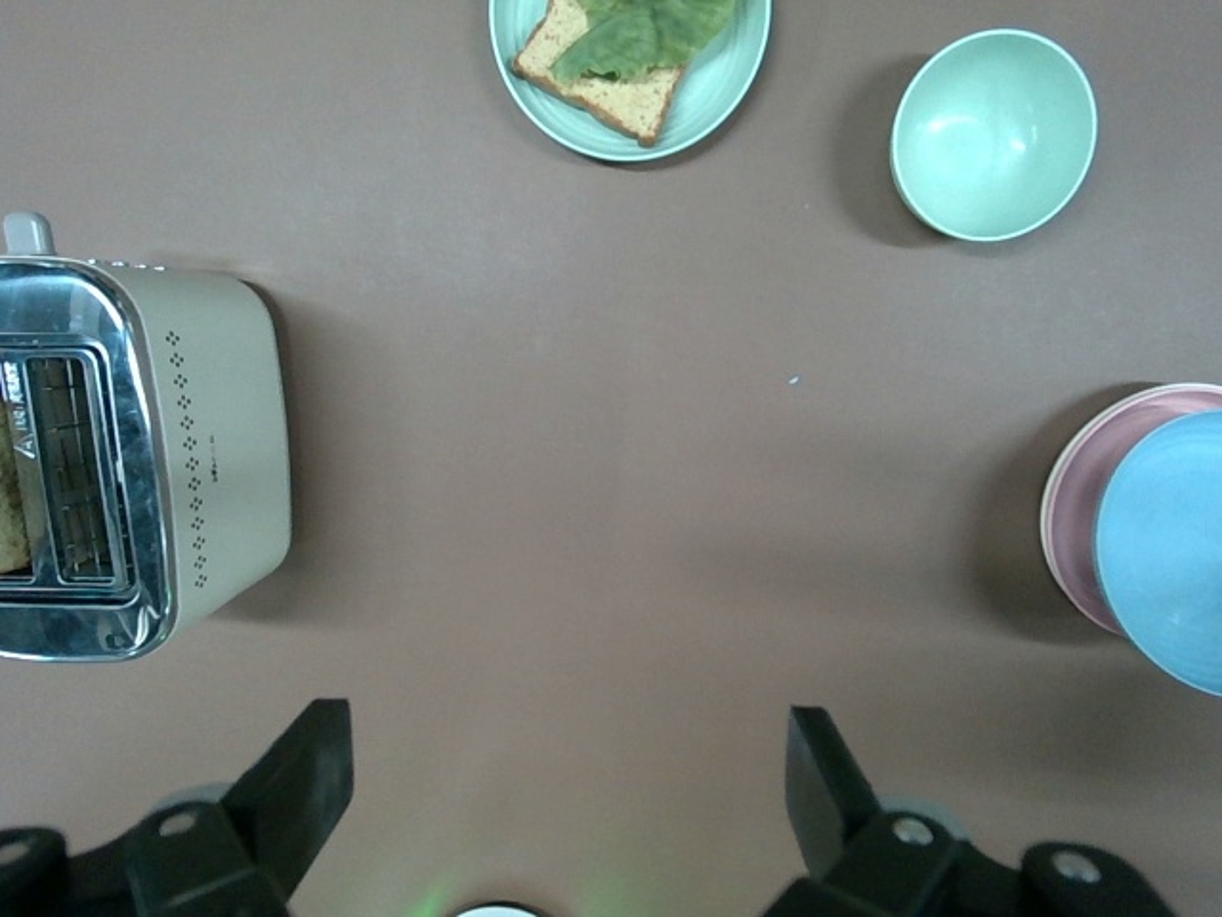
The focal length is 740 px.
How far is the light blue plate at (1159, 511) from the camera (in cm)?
50.4
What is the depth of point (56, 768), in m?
0.685
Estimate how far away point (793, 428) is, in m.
0.594
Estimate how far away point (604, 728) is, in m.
0.650
